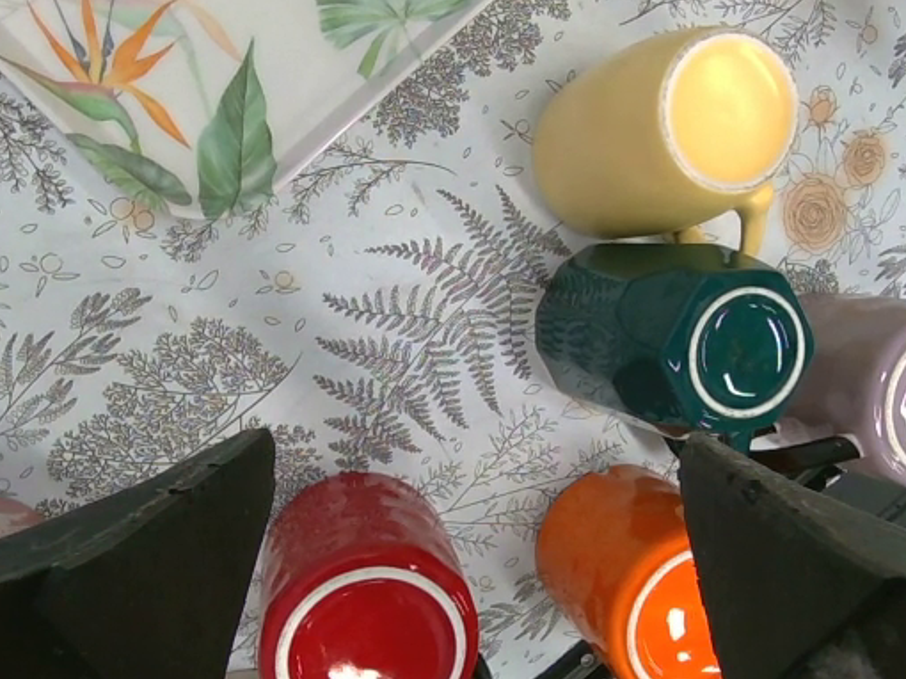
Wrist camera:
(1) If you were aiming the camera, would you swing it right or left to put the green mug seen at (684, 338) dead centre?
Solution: right
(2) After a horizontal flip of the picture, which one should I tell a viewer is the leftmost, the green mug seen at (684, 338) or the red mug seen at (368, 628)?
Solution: the green mug
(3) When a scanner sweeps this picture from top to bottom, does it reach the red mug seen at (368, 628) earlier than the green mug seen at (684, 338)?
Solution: no
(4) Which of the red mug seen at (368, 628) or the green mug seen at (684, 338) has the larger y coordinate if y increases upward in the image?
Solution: the green mug
